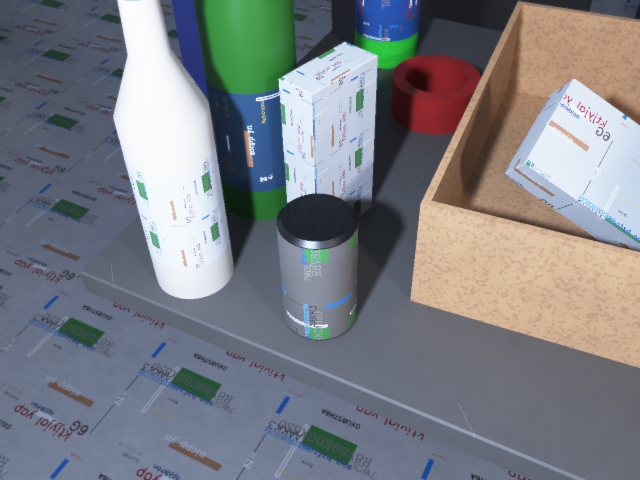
<question>Quick one: depth of the point at (493, 45) (centimeters)?</question>
<answer>99.5 cm</answer>
<question>The can seen at (318, 265) is how far from the camera (centimeters)?</question>
<answer>54.5 cm</answer>
<question>what is distance of the point at (274, 275) to the camera
Give it in centimeters.</question>
<answer>67.5 cm</answer>
